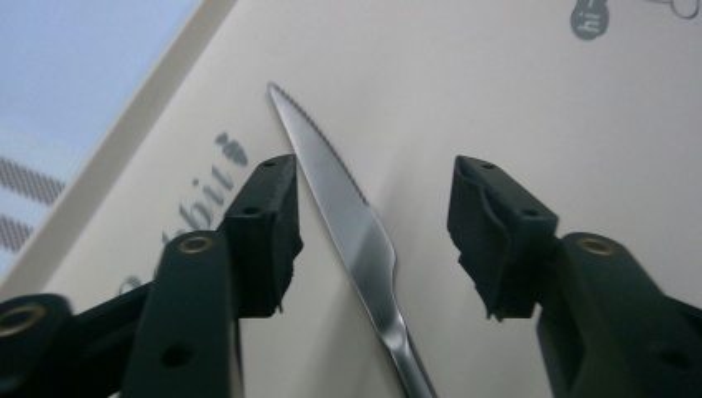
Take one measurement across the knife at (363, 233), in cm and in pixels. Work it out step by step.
Actual size: about 2.0 cm
Endpoints: (337, 245), (381, 226)
Apparent size = sqrt((381 - 337)^2 + (245 - 226)^2) = 48 px
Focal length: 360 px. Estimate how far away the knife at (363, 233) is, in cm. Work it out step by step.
Depth = focal length * actual size / apparent size = 360 * 2.0 / 48 = 15.0 cm
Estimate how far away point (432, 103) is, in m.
0.17
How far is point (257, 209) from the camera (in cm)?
7.9
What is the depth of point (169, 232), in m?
0.15
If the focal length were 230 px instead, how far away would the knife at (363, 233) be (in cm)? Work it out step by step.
Depth = focal length * actual size / apparent size = 230 * 2.0 / 48 = 9.6 cm
